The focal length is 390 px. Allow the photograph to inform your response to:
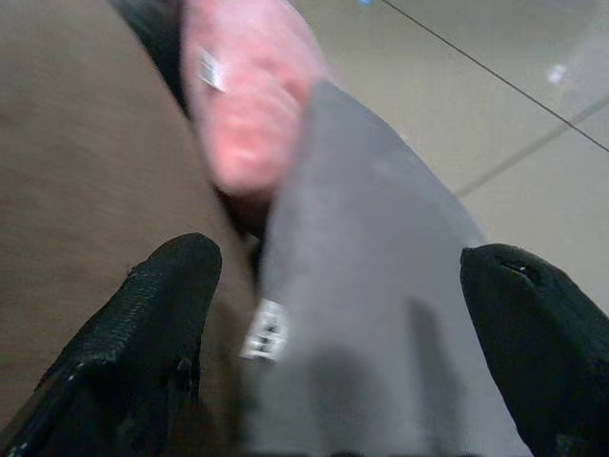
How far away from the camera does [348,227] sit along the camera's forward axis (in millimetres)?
196

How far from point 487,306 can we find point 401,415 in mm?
73

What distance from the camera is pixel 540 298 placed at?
72mm

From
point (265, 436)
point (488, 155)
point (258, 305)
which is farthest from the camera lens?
point (488, 155)

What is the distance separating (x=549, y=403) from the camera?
6.9cm

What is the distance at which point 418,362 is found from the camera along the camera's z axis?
0.155 metres

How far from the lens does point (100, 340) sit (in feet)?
0.202

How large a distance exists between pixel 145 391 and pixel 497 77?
75.3 centimetres

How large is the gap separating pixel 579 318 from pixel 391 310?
0.350ft

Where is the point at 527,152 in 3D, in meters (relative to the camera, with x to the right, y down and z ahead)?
(0.334, -0.115, 0.585)

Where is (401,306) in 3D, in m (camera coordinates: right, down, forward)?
(0.042, 0.034, 0.173)

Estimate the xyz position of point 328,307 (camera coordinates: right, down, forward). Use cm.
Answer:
(1.0, 3.4, 16.9)

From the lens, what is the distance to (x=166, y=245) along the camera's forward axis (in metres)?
0.093

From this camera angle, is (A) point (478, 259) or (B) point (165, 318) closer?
(B) point (165, 318)

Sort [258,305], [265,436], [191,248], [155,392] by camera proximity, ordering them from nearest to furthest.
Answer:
[155,392] < [191,248] < [265,436] < [258,305]

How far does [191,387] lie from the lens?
0.085 meters

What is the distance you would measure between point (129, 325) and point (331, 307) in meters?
0.113

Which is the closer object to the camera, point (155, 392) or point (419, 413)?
point (155, 392)

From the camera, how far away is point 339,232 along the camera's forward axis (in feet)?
0.633

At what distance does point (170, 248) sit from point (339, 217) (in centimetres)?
11.9

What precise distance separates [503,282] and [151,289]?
0.238 ft

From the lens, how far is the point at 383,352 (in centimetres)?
15.8

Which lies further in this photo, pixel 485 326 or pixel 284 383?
pixel 284 383
